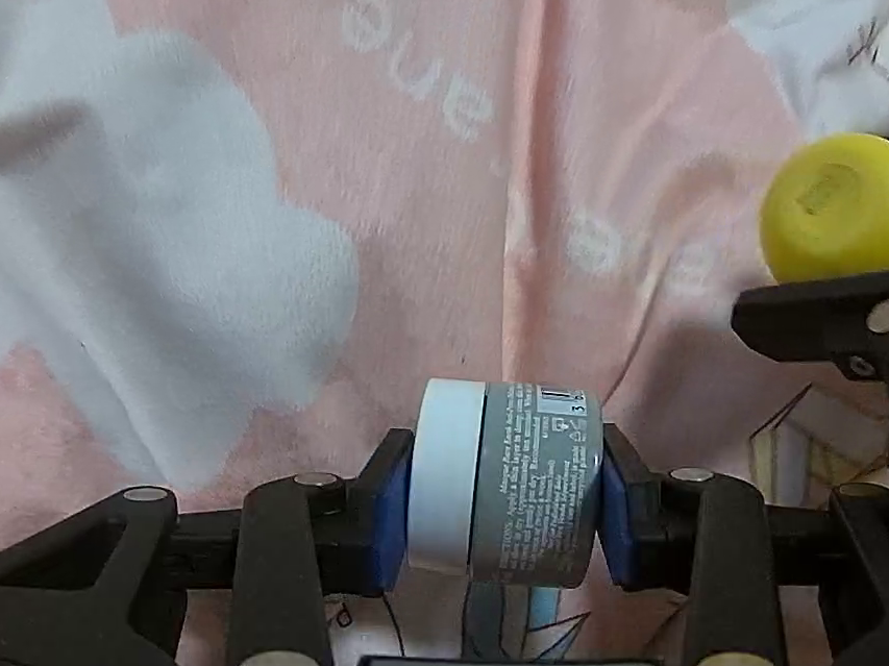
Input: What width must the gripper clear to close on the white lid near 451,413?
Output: 1.1 cm
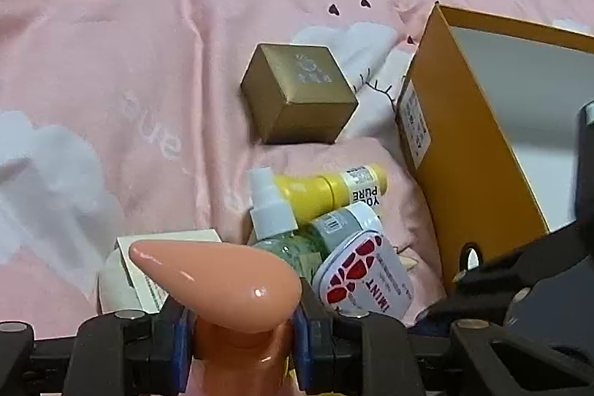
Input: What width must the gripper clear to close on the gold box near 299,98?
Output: 7.9 cm
